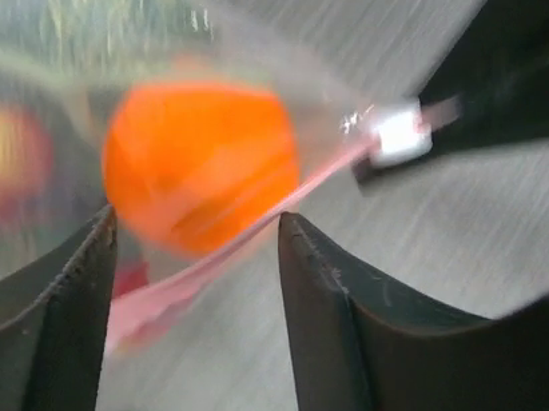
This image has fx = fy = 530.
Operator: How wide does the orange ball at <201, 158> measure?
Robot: Approximately 0.068m.
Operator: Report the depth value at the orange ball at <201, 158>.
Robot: Approximately 0.172m.
